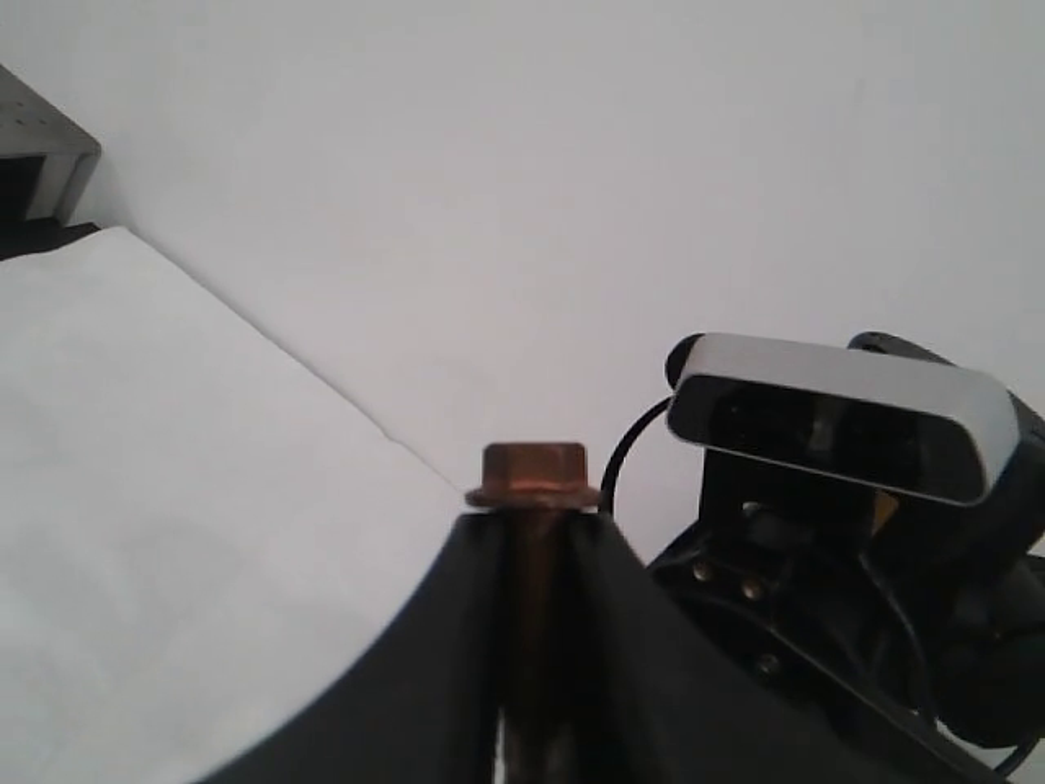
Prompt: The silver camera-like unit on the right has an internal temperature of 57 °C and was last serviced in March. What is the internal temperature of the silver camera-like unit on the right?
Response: Its internal temperature is 57 °C.

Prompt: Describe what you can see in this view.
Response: A copper-coloured hex-headed bolt stands upright between two dark, blurry gripper fingers in the foreground. To the right is black robotic hardware carrying a silver camera-like unit with a dark front and cables. Behind them are a plain white surface and a pale wall, with part of a grey metal object at the upper left.

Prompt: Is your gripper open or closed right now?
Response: Closed on an object

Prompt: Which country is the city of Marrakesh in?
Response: Morocco

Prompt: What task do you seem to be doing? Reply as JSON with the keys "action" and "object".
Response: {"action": "holding", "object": "hex-headed bolt"}

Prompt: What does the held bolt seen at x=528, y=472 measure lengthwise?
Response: Around 0.015 m

